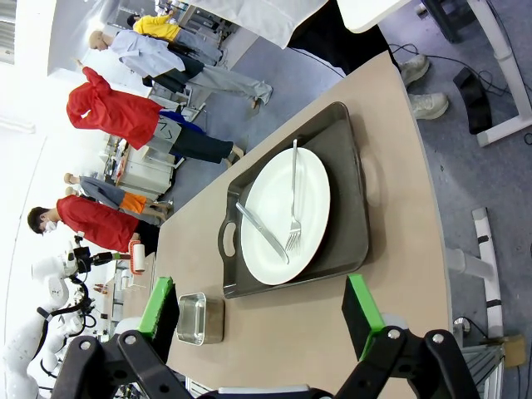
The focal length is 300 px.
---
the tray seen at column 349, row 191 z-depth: 45 centimeters
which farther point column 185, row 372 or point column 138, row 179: point column 138, row 179
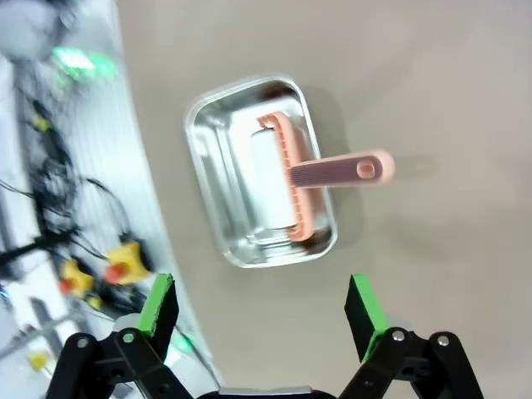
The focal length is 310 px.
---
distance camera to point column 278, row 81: 28 centimeters
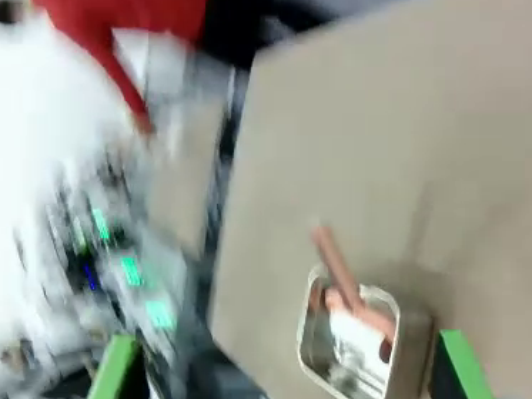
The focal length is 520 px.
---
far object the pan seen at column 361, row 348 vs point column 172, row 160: point column 172, row 160
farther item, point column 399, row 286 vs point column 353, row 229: point column 353, row 229
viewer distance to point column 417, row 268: 54 centimeters
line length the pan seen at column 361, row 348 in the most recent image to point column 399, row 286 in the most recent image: 10 centimeters
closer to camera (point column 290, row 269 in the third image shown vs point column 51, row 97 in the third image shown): point column 290, row 269 in the third image shown
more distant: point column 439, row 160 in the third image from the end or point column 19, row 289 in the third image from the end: point column 19, row 289 in the third image from the end
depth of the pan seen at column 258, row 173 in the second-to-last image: 33 centimeters
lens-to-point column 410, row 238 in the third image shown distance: 56 centimeters
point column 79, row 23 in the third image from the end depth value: 337 centimeters
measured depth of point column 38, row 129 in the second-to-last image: 63 centimeters
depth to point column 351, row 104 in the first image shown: 50 centimeters
